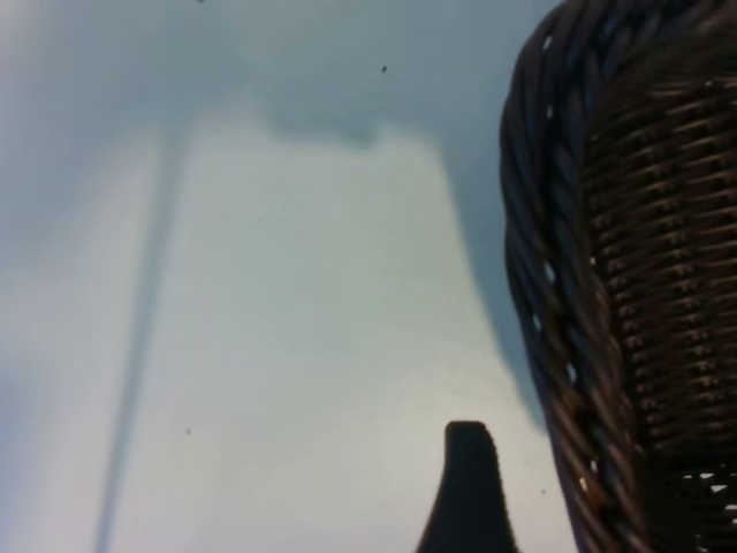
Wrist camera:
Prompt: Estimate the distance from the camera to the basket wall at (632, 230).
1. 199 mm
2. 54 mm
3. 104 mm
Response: 1

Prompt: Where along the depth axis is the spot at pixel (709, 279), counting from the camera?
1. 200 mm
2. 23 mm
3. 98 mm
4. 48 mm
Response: 1

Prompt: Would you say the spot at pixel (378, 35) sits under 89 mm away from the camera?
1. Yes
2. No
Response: 2

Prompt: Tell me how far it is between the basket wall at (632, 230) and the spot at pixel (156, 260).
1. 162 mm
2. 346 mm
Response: 1

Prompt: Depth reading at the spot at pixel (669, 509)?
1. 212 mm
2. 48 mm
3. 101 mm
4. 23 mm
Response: 1

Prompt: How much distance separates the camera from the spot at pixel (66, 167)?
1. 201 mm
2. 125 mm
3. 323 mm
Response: 1

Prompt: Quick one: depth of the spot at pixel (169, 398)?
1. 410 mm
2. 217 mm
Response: 2

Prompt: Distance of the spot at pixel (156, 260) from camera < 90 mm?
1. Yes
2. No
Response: 2

